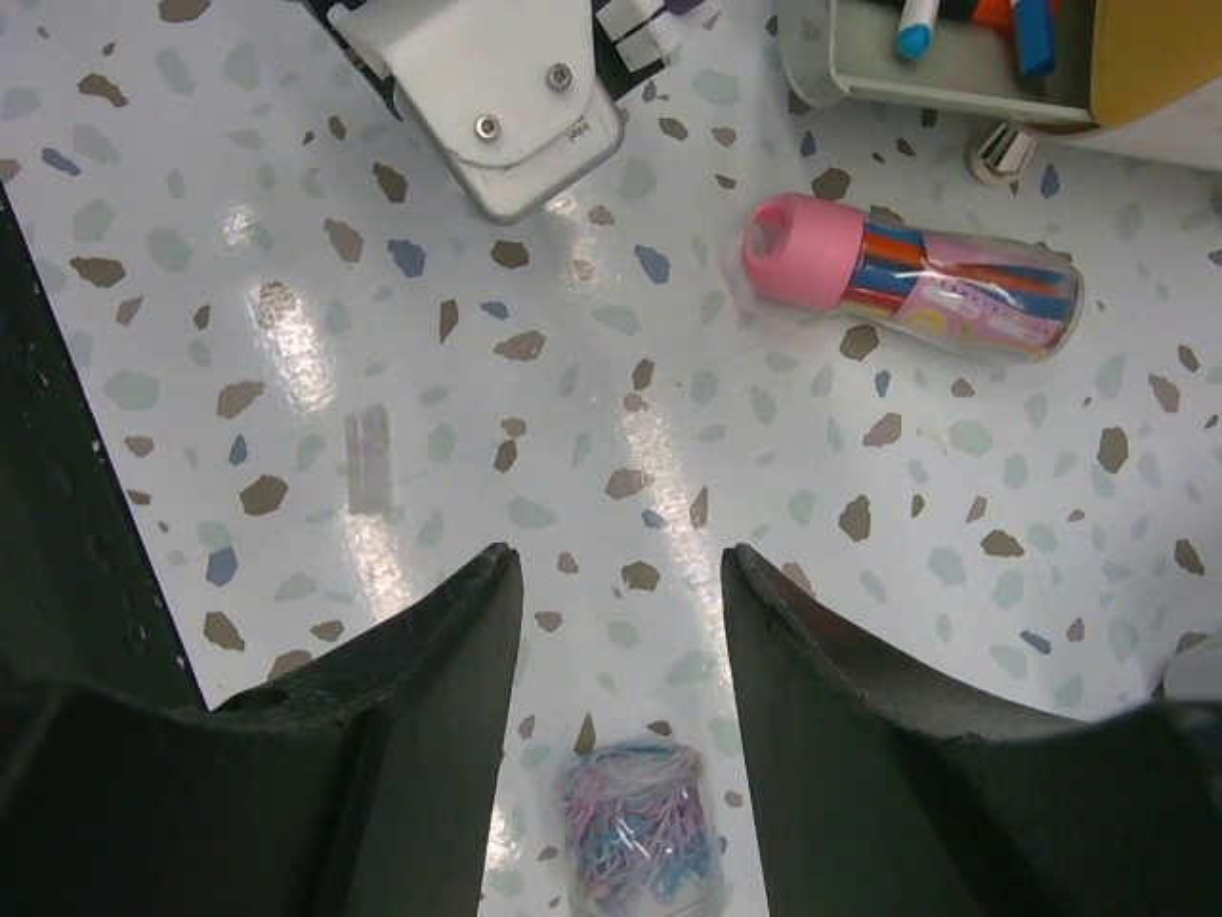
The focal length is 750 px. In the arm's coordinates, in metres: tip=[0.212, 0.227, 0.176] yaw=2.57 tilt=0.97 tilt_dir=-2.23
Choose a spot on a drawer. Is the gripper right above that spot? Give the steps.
Drawer: at (938, 69)
Going straight down, the gripper lands at: (578, 547)
Gap right in the picture: about 0.146 m
Gap up in the picture: about 0.195 m
Picture right, in the arm's axes = (cos(yaw), sin(yaw)) = (cos(2.57), sin(2.57)) = (-0.841, 0.541)
Picture up, in the arm's axes = (-sin(yaw), cos(yaw)) = (-0.541, -0.841)
Move = gap right * picture right + gap up * picture up = 0.146 * (-0.841, 0.541) + 0.195 * (-0.541, -0.841) = (-0.228, -0.085) m
Target = tip + move = (0.212, 0.227) + (-0.228, -0.085) = (-0.016, 0.142) m
Distance to move = sqrt((-0.228)^2 + (-0.085)^2) = 0.243 m
Lined up (within 0.02 m)? 0.243 >= 0.02, so no
